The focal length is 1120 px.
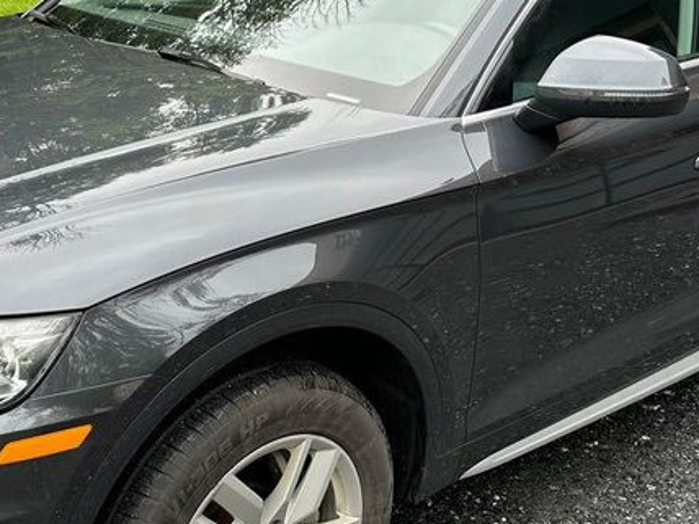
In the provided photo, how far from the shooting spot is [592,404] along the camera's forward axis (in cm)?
308

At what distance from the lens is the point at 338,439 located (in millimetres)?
2334

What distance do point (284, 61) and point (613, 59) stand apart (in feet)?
2.59

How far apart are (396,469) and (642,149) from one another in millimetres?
1037

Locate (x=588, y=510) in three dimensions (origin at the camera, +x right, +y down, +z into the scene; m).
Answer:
(0.68, 0.71, 3.27)

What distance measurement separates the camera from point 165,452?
2.03 meters

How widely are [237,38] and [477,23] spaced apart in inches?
25.1

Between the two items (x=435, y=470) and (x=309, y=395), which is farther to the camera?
(x=435, y=470)

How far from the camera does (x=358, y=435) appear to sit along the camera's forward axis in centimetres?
237

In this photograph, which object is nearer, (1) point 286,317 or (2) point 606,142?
(1) point 286,317

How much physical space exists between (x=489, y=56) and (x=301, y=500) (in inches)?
43.3

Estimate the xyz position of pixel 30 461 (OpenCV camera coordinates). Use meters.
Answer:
(-0.53, 0.33, 1.82)

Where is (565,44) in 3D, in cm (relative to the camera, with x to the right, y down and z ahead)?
(53, -54, 279)

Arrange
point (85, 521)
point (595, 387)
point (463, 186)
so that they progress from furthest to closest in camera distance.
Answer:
point (595, 387) > point (463, 186) > point (85, 521)

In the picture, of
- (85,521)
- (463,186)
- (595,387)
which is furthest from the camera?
(595,387)

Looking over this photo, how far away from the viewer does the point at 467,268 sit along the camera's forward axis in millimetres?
2496

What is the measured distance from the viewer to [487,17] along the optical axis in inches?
105

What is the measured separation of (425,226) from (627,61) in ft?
1.99

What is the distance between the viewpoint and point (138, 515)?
2.00 metres

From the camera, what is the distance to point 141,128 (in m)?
2.41

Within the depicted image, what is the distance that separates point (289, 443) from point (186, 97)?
87 cm

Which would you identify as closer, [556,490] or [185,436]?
[185,436]

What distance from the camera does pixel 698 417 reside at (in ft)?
12.7
